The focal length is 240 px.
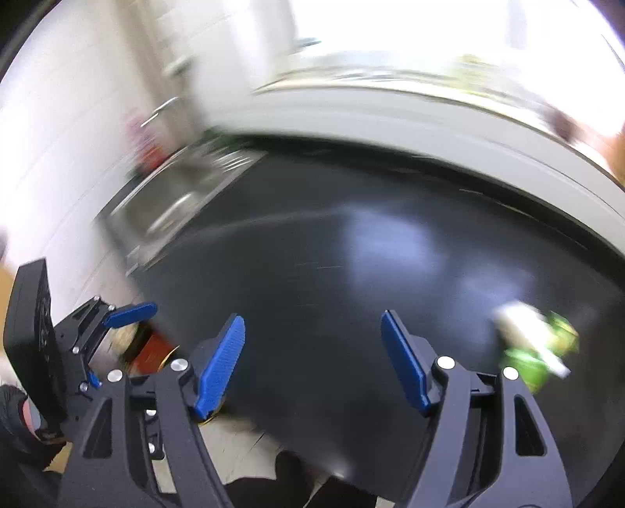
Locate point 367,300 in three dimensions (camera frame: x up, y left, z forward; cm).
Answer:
(-6.0, -7.2, 31.4)

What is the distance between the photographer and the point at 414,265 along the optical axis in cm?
33.1

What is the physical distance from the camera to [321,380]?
26.3 cm

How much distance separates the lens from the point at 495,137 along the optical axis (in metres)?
0.296

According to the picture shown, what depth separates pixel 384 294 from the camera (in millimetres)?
314

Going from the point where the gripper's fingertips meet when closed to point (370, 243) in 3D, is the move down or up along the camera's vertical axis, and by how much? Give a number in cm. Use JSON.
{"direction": "up", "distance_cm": 5.7}

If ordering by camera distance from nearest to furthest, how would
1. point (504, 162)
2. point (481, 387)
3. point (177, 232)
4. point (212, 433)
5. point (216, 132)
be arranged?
point (481, 387) → point (504, 162) → point (177, 232) → point (216, 132) → point (212, 433)

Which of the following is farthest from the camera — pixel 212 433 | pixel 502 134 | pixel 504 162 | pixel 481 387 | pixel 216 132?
pixel 212 433

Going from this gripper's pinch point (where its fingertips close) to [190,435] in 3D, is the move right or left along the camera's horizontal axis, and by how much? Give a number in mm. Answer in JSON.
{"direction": "left", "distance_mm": 35}

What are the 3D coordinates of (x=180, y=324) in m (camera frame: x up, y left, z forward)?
(-0.111, 0.217, 0.334)

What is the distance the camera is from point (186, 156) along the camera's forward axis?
0.743 meters

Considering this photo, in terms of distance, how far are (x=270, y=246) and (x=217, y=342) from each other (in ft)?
1.034

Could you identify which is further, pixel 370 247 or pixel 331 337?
pixel 370 247

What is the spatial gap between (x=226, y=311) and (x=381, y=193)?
34.3 centimetres

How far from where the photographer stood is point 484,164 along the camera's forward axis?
350 mm

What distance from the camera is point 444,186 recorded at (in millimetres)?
417

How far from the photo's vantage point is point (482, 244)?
0.325m

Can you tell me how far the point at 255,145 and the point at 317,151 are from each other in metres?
0.221

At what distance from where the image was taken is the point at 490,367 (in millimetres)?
221

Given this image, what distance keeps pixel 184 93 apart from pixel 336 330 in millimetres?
871

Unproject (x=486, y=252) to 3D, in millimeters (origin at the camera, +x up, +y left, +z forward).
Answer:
(6, -281, 315)

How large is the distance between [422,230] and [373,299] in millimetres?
151

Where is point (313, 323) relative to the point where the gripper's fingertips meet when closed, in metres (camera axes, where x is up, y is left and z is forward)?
(-0.052, 0.002, 0.180)

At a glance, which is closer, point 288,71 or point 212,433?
point 288,71

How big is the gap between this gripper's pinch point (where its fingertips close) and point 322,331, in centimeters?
18.2

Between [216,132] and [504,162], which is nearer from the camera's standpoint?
[504,162]

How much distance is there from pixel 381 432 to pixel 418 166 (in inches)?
18.51
